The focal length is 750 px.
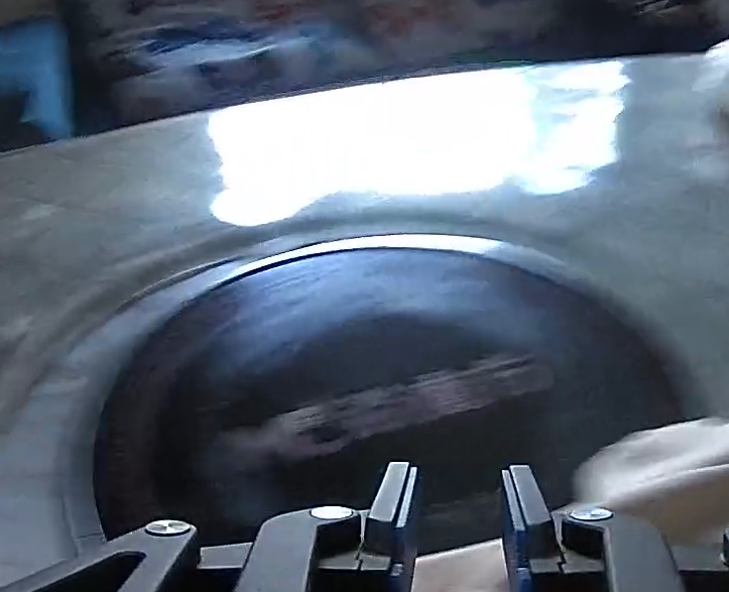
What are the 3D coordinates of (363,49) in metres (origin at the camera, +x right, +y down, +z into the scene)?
(-0.011, -0.564, 1.666)

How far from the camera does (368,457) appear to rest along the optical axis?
0.244 m

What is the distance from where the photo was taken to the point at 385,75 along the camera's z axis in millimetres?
1649

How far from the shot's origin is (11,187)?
1.449 ft

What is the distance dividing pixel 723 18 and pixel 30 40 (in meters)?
1.765

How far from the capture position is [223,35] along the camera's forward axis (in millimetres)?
1555

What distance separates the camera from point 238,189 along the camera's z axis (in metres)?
0.413

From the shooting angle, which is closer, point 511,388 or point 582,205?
point 511,388

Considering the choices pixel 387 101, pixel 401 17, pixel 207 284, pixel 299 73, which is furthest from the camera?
pixel 401 17

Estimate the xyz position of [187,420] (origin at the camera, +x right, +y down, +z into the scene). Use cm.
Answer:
(-6.4, 4.4, 26.2)

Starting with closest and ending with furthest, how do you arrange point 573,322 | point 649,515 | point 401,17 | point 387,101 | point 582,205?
point 649,515 → point 573,322 → point 582,205 → point 387,101 → point 401,17

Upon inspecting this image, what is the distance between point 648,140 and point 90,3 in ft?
4.811

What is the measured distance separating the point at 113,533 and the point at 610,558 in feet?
0.576

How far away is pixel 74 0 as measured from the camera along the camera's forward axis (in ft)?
5.070

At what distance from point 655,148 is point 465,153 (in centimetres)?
12.1

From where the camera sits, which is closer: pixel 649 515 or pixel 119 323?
pixel 649 515

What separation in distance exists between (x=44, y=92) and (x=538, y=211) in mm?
1025

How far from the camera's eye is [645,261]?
32.8 cm

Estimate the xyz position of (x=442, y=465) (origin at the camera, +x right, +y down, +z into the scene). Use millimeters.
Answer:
(24, 55, 238)

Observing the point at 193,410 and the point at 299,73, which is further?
the point at 299,73

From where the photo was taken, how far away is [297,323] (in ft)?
1.011

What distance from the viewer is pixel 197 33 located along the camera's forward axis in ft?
5.076
